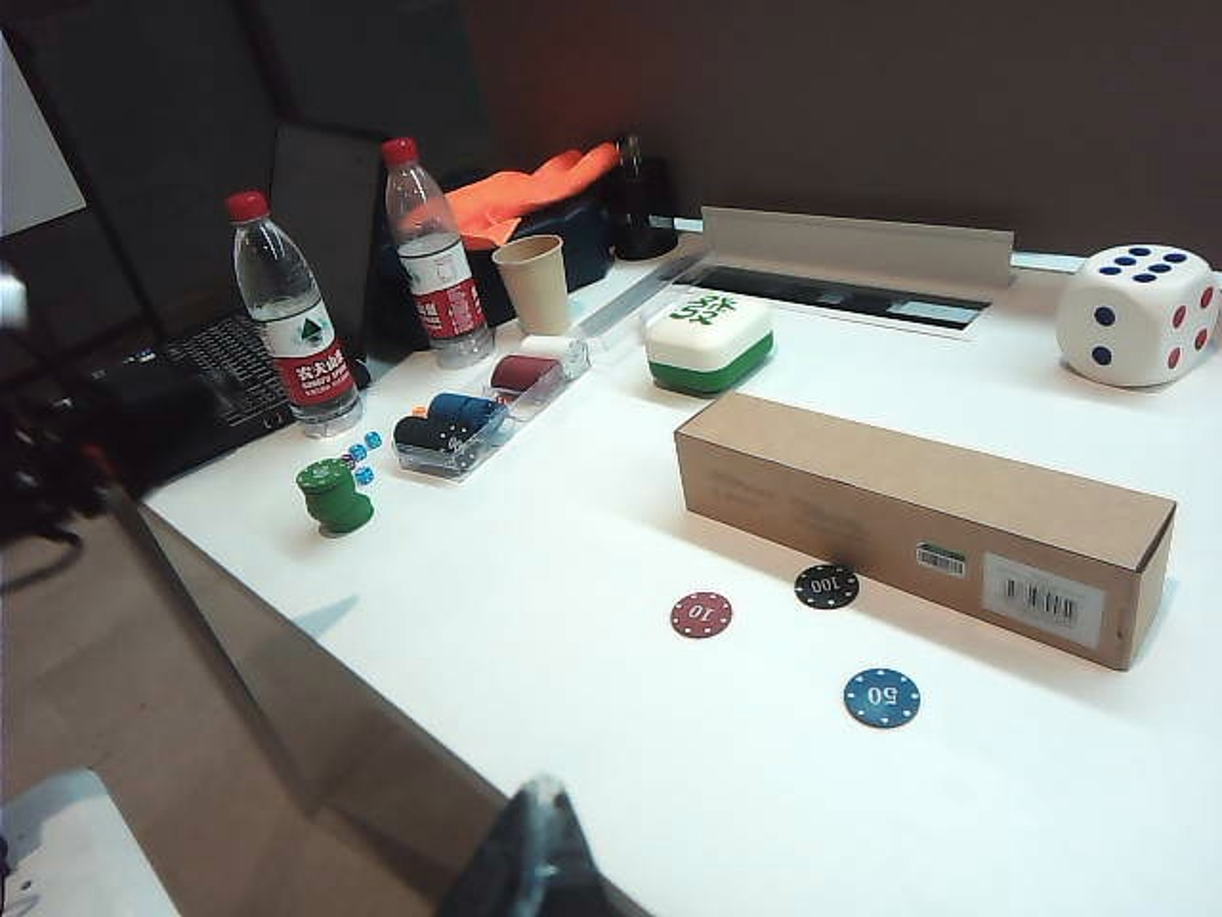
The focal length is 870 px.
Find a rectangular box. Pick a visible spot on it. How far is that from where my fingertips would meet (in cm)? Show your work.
Where the fingertips would meet: pixel (540, 794), depth: about 9.6 cm
Rectangular box: pixel (1051, 554), depth: about 44.0 cm
Ahead = object depth - fingertip depth = 44.0 - 9.6 = 34.4 cm
Right of the fingertips: about 22.5 cm
Down from the fingertips: about 1.3 cm
Straight-line distance = sqrt(ahead^2 + right^2 + down^2) = sqrt(34.4^2 + 22.5^2 + 1.3^2) = 41.1 cm
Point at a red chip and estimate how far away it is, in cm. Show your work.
Pixel: (701, 612)
Edge pixels: (671, 615), (732, 615)
Apparent size = 732 - 671 = 61 px
True size: about 3.8 cm
Distance from the camera = focal length * true size / apparent size = 870 * 3.8 / 61 = 54.2 cm
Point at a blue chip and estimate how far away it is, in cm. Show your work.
Pixel: (881, 696)
Edge pixels: (844, 699), (919, 699)
Apparent size = 919 - 844 = 75 px
True size: about 3.8 cm
Distance from the camera = focal length * true size / apparent size = 870 * 3.8 / 75 = 44.1 cm
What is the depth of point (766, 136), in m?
0.955
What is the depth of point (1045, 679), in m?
0.451
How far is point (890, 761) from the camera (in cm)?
42.9
